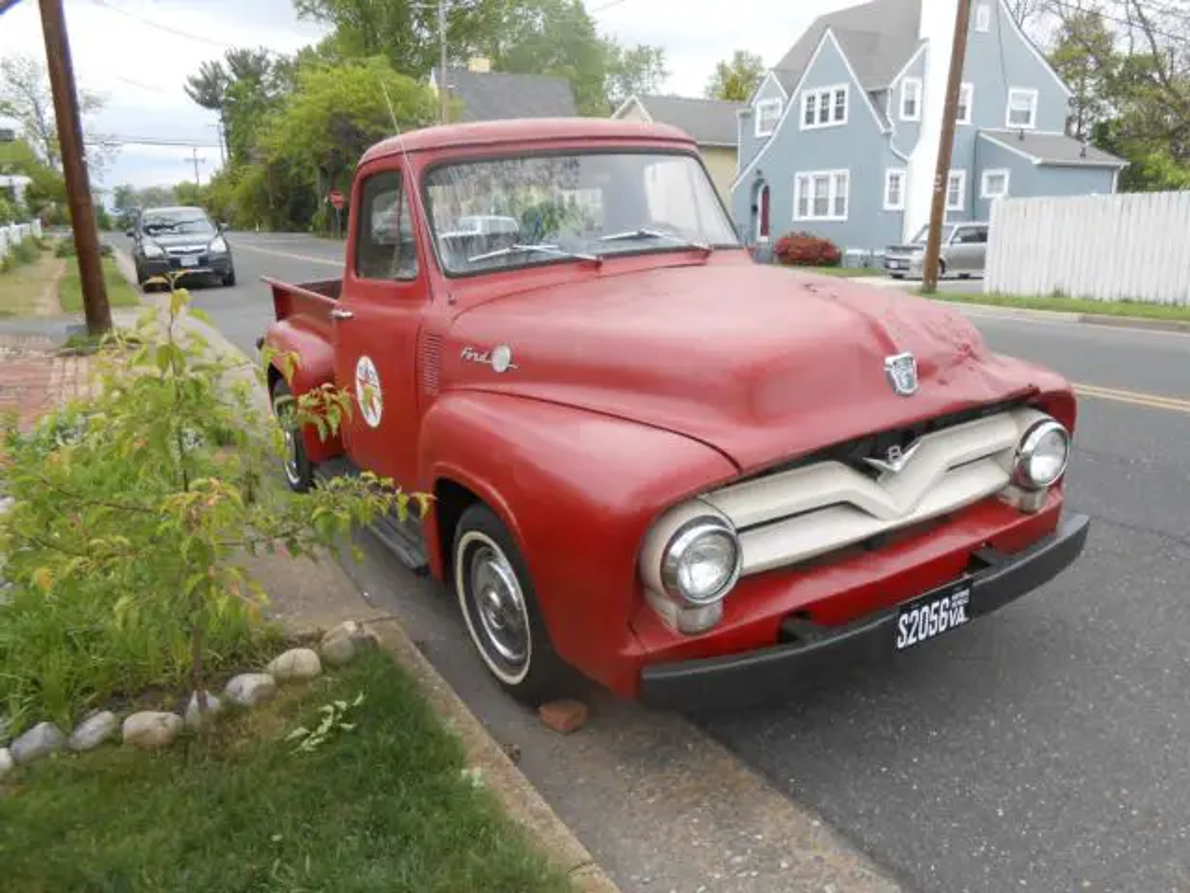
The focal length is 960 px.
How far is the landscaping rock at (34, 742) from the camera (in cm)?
308.0
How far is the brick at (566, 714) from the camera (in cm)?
334.4
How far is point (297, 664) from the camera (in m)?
3.50
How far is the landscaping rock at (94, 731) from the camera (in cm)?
311.3
